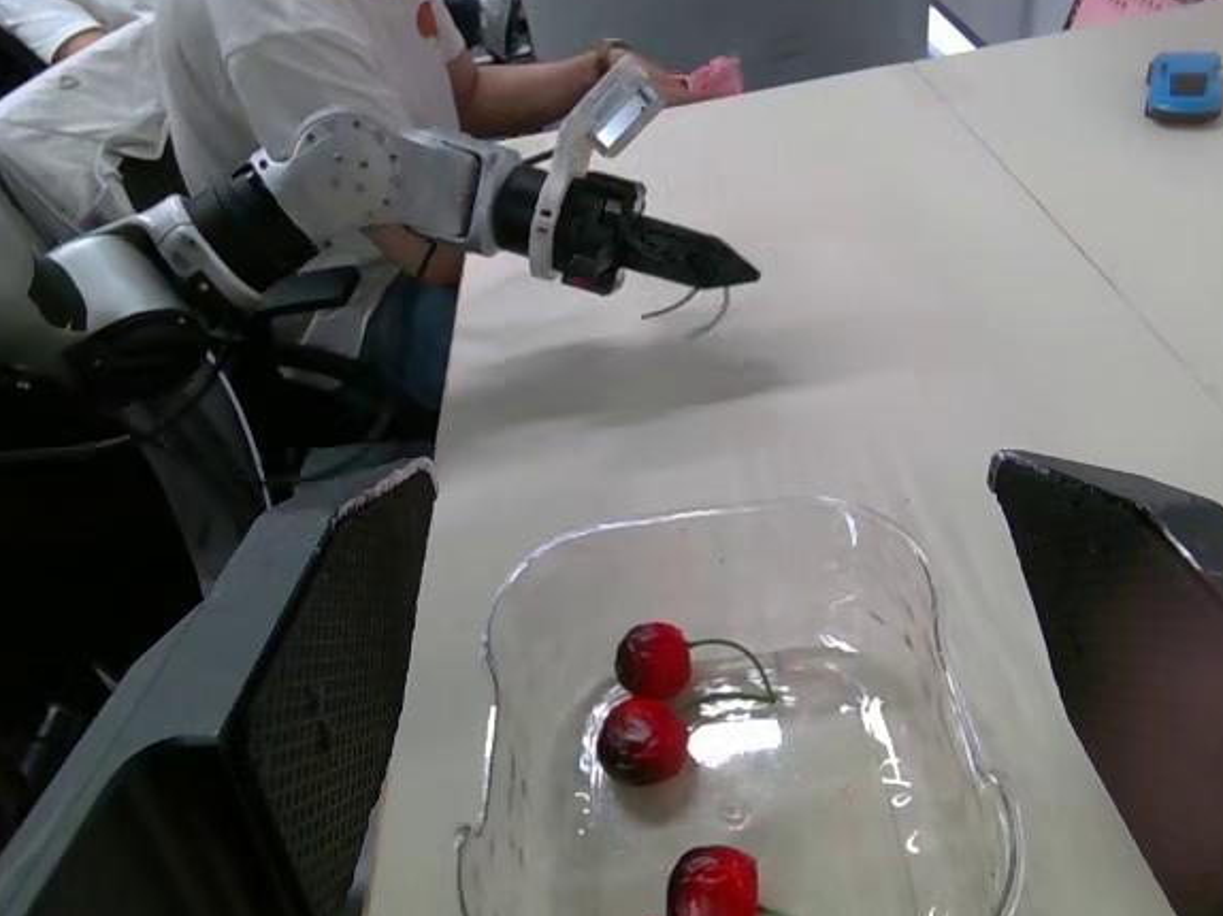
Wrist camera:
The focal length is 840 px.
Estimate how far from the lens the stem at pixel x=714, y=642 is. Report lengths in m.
0.33 m or so.
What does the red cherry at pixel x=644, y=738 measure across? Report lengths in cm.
I'd put it at 3 cm.
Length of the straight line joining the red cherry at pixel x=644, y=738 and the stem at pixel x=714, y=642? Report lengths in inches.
It's about 2 in.
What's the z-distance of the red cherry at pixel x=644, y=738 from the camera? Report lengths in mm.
Roughly 299 mm from the viewpoint.
